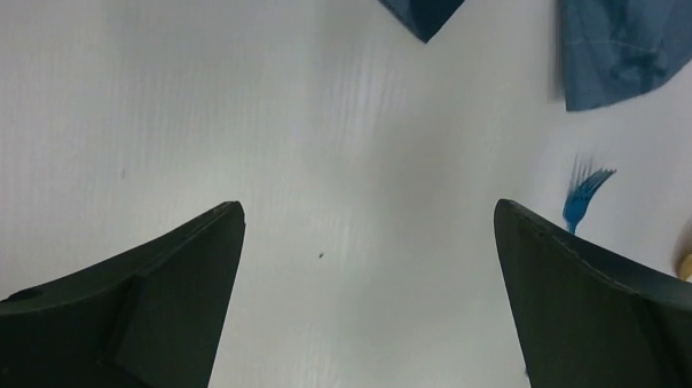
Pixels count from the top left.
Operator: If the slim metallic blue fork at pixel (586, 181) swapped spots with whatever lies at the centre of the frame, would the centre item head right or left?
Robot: right
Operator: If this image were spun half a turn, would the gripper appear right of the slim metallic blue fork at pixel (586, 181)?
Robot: yes
